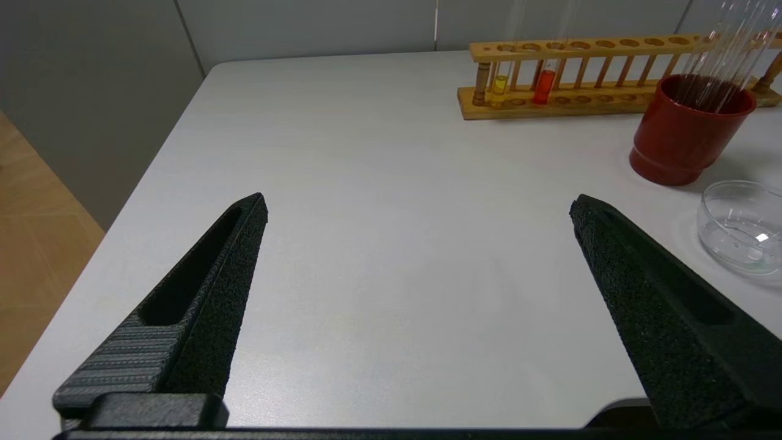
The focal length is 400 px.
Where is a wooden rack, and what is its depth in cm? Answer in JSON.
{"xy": [623, 95], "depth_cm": 50.8}
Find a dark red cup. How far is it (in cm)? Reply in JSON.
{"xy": [682, 135], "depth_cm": 37.3}
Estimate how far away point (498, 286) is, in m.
0.335
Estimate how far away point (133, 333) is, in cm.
7.3
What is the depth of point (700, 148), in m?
0.374
